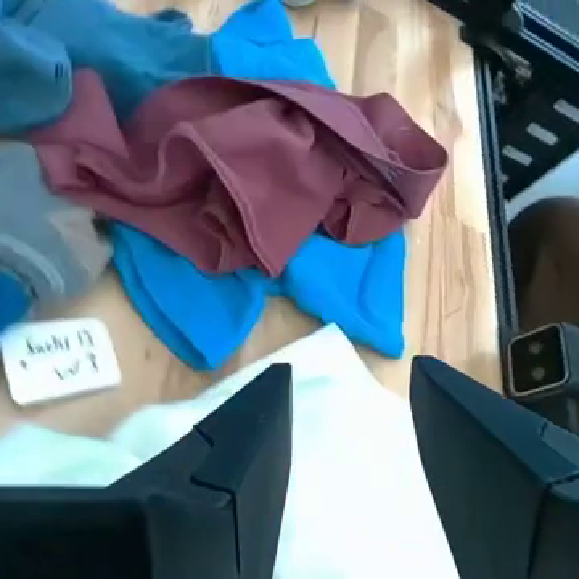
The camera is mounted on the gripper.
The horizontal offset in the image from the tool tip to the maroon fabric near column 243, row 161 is four centimetres left.
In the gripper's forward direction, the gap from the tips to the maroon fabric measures eighteen centimetres.
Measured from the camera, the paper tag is twenty-five centimetres away.
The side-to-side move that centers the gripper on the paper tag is thirteen centimetres left.
